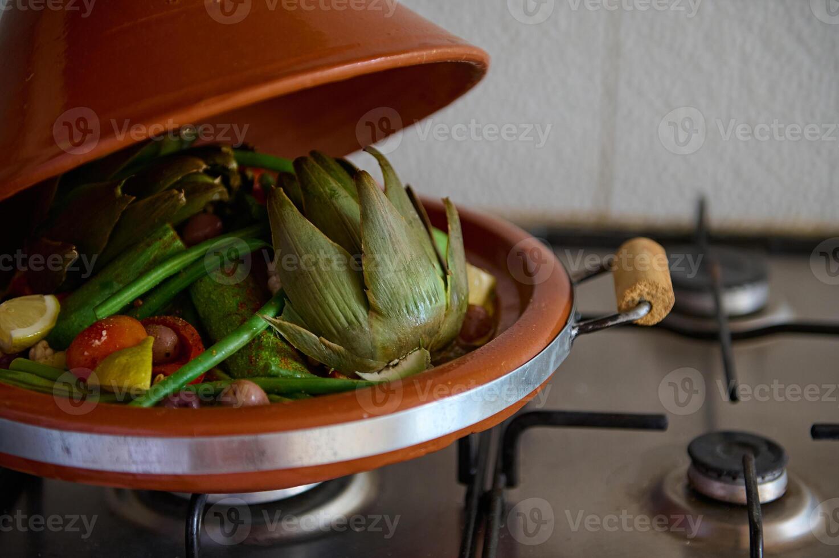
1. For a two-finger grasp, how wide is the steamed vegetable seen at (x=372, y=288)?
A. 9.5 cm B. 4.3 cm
A
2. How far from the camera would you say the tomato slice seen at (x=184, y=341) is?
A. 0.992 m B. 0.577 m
B
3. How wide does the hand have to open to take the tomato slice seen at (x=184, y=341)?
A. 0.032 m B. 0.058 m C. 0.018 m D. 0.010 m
A
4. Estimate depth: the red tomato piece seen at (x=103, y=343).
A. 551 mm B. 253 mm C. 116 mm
A
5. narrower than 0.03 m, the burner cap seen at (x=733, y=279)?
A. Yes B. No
B
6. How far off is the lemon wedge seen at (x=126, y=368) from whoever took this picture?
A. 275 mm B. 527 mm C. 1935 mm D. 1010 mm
B
